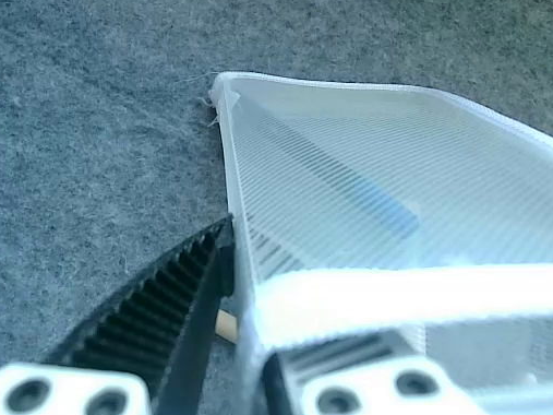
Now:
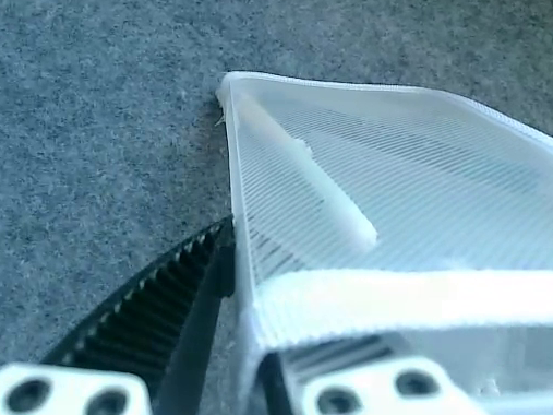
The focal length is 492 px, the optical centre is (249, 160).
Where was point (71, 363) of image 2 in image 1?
on the gripper
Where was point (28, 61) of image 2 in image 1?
out of view
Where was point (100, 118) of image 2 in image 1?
out of view
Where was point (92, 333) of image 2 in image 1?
on the gripper
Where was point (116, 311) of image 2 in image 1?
on the gripper
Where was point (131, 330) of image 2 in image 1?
on the gripper
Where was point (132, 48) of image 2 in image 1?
out of view
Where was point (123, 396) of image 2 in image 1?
on the gripper
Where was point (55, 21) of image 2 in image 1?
out of view
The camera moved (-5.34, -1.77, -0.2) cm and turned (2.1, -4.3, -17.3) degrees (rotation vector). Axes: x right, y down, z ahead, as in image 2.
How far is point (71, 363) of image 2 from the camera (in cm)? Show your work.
Same point in image 1: it moves with the camera, so can't triangulate
Depth ≈ 8.1 cm
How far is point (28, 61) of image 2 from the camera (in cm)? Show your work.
Same point in image 1: out of view, so can't triangulate
Depth ≈ 26.9 cm
